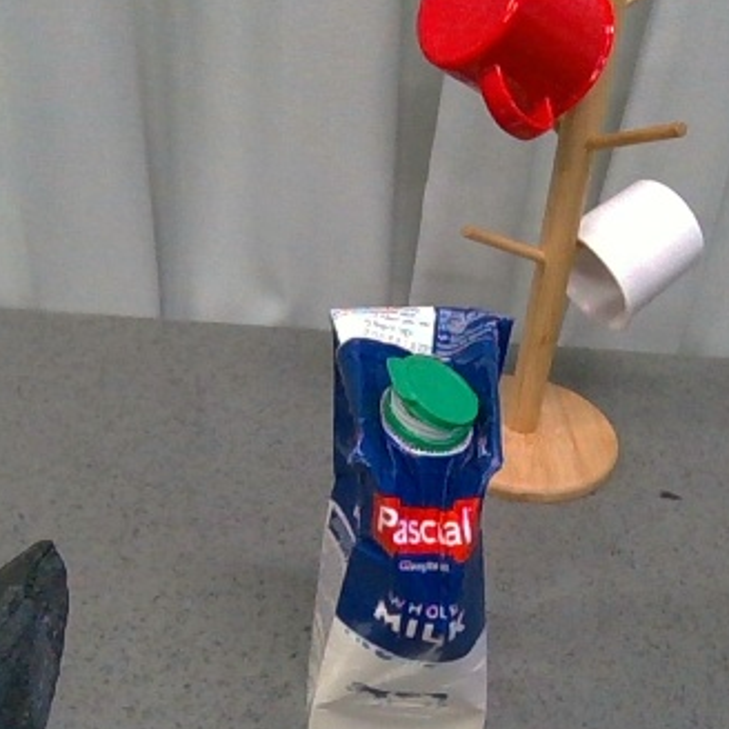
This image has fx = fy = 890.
Question: How do I reposition the tool tip sideways and up or down so it's aimed at the red mug at (514, 23)? (in centimeters) Say it as you would aloud.
Answer: right: six centimetres, up: two centimetres

Question: Is the gripper going to be short of the milk at (405, 558) even after moving 20 centimetres in the direction it points? Write 1 for yes and 0 for no.
Answer: 0

Question: Is the red mug at (514, 23) still farther away than 80 centimetres along the line the tool tip is pointing? Write 1 for yes and 0 for no.
Answer: 0

